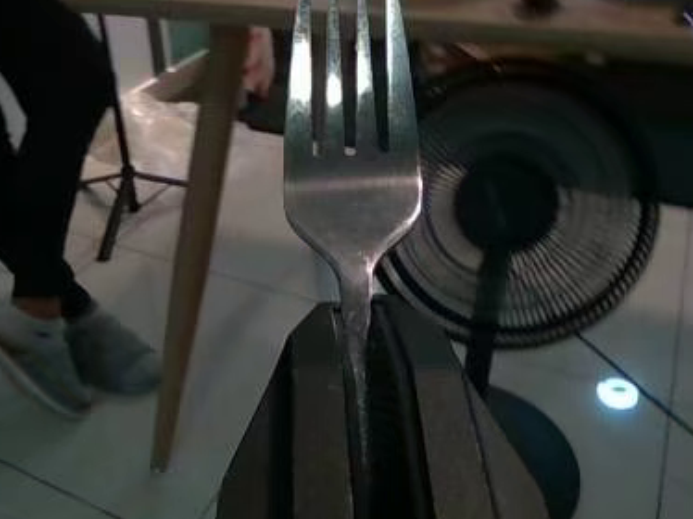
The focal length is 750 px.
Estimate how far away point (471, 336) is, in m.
0.843
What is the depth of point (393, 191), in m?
0.120
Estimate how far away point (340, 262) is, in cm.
11.3
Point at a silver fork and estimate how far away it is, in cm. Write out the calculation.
Pixel: (352, 197)
Edges: (286, 185), (419, 185)
Span in pixels = 419 - 286 = 133 px
Real span: about 2.2 cm
Depth = focal length * real span / span in pixels = 750 * 2.2 / 133 = 12.4 cm
